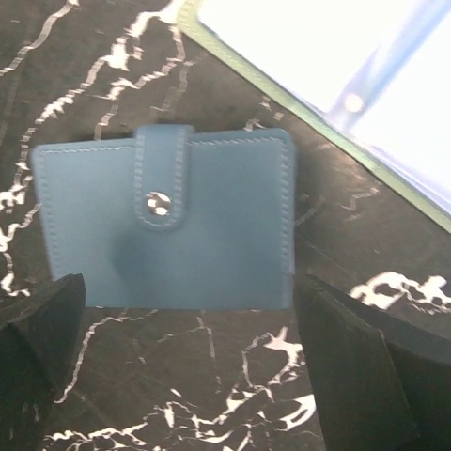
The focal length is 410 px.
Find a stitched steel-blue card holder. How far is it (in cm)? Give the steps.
Location: (166, 201)
Opposite edges: (40, 215), (293, 218)
Size in the image = sqrt((293 - 40)**2 + (218 - 215)**2) = 253 px
Actual size ~ 10.5 cm
Depth = focal length * actual size / size in the image = 410 * 10.5 / 253 = 17.0 cm
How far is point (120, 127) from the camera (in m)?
0.181
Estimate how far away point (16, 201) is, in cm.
19.9
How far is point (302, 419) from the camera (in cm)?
21.0
